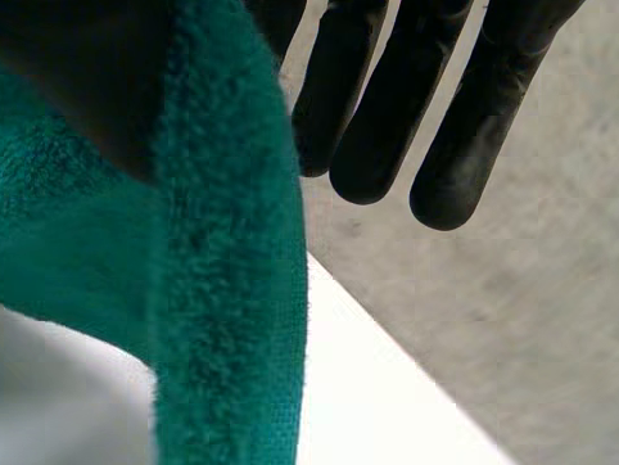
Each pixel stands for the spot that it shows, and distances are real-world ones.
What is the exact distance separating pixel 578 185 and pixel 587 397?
10.24 inches

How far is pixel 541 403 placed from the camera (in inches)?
25.83

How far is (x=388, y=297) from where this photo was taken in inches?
27.67

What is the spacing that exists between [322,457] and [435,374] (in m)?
0.291

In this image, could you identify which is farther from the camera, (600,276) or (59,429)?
(600,276)

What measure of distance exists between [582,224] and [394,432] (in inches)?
12.70

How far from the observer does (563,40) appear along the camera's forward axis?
572mm

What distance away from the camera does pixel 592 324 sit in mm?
619

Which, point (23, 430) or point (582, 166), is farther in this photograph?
point (582, 166)

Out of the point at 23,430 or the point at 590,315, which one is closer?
the point at 23,430

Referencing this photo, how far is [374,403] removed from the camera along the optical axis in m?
0.563

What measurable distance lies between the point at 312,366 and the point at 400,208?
0.248 metres

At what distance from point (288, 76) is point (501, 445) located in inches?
22.47

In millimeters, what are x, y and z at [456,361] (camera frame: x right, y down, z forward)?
(194, 171, 685)

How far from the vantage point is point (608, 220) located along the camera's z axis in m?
0.592

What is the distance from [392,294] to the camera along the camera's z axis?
0.700 meters

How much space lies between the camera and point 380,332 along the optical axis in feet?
2.289

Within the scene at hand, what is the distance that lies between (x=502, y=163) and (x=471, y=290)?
166 millimetres

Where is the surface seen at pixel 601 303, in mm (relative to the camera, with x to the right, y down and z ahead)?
(344, 84, 611)

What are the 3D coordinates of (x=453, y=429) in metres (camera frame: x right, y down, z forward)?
(0.177, 0.242, 0.636)

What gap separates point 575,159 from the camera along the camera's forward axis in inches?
23.28
